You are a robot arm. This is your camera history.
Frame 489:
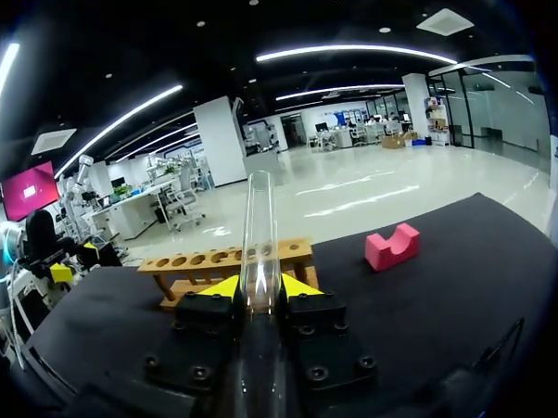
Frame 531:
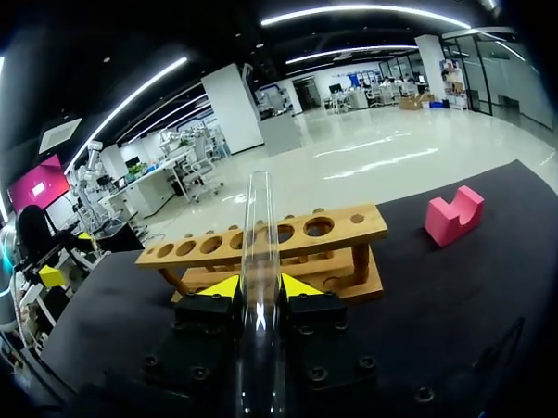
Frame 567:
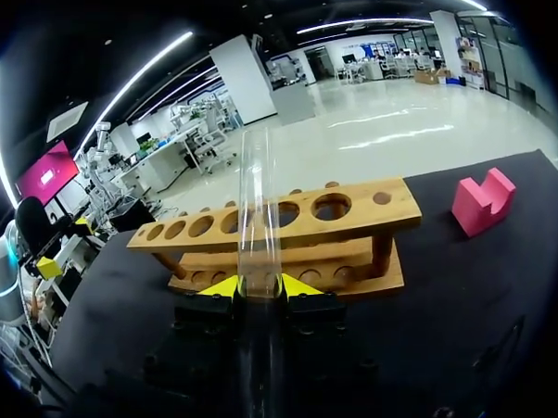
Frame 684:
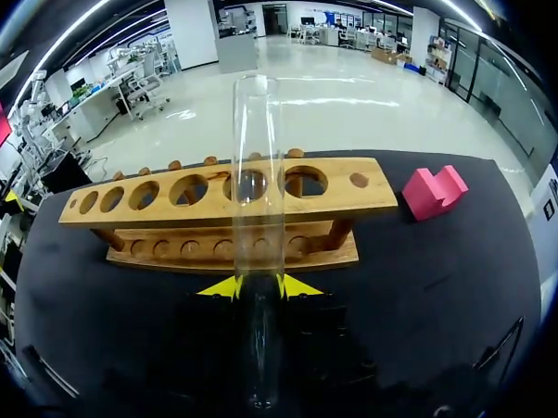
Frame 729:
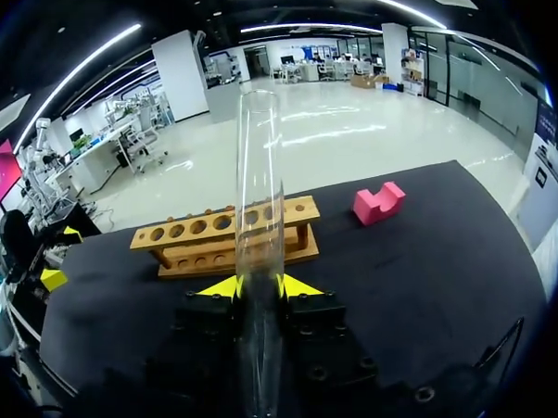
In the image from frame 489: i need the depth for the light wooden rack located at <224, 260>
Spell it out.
twenty-one centimetres

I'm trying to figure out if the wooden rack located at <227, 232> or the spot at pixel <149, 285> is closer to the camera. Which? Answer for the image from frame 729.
the wooden rack located at <227, 232>

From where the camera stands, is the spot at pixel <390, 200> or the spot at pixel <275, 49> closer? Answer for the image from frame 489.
the spot at pixel <390, 200>

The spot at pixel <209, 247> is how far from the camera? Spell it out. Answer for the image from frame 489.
two hundred ten centimetres

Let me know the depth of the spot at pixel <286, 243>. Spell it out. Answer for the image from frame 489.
twenty-two centimetres

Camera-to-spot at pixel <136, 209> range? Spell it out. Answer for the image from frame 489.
three hundred centimetres

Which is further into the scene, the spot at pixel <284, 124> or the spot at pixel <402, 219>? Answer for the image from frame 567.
the spot at pixel <284, 124>

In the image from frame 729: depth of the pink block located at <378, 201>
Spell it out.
twenty-seven centimetres

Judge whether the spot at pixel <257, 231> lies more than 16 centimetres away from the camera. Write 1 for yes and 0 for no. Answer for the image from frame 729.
0

